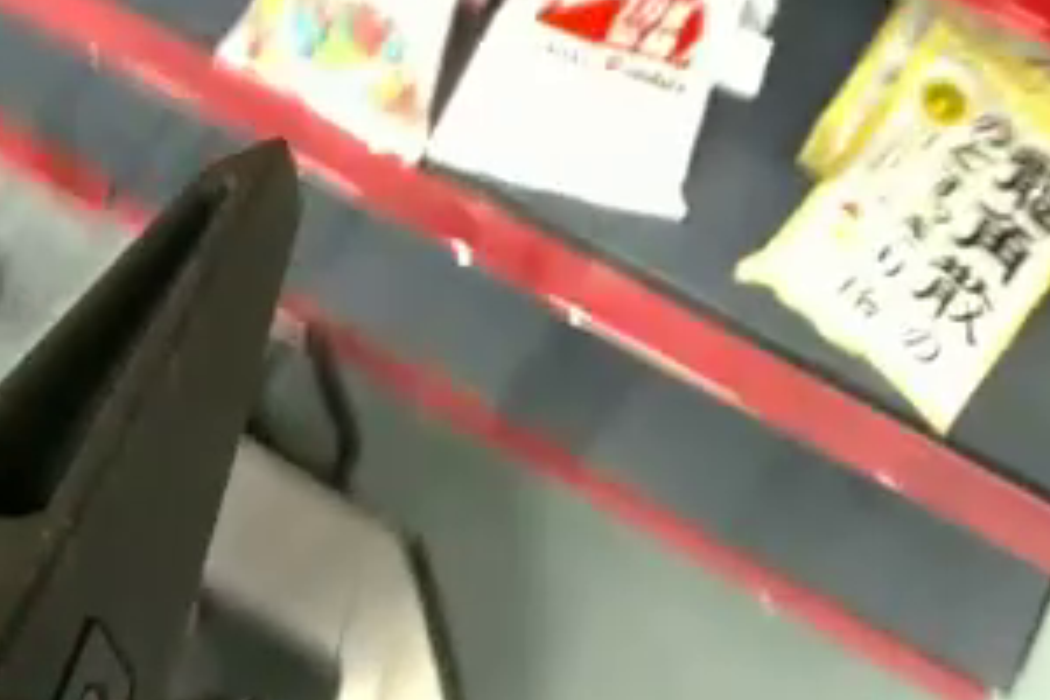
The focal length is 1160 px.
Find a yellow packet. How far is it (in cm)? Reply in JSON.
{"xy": [922, 246], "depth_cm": 58.5}
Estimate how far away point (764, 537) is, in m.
0.96
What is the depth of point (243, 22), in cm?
63.1
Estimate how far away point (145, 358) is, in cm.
9.0
